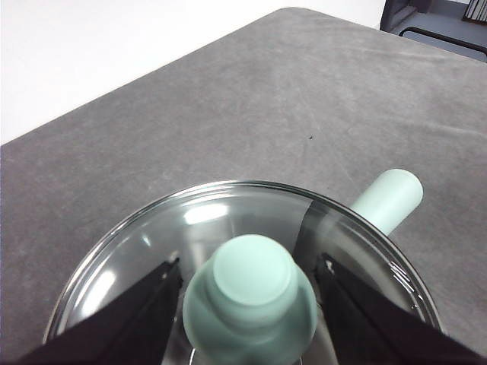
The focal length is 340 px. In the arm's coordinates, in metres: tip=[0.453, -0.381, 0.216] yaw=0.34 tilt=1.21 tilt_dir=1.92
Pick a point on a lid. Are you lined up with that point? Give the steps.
Lid: pixel (185, 224)
Where the gripper would land if lowered straight down: (251, 265)
Error right in the image: about -0.037 m
Error up in the image: about 0.054 m
Image right, in the arm's axes = (cos(yaw), sin(yaw)) = (cos(0.34), sin(0.34)) = (0.943, 0.333)
Image up, in the arm's axes = (-sin(yaw), cos(yaw)) = (-0.333, 0.943)
Move = error right * image right + error up * image up = -0.037 * (0.943, 0.333) + 0.054 * (-0.333, 0.943) = (-0.053, 0.039) m
Target = tip + move = (0.453, -0.381) + (-0.053, 0.039) = (0.400, -0.342) m
Distance to move = sqrt((-0.053)^2 + 0.039^2) = 0.066 m
Lined up (within 0.02 m)? 0.066 >= 0.02, so no
